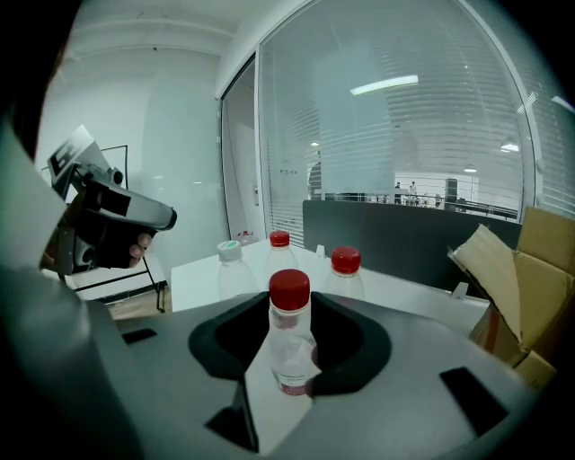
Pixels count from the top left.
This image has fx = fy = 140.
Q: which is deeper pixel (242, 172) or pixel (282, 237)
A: Pixel (242, 172)
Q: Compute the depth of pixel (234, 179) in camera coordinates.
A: 184.6 cm
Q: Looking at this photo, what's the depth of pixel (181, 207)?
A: 119.7 cm
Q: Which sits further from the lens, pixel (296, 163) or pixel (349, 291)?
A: Pixel (296, 163)
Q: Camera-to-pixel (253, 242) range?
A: 202.4 cm
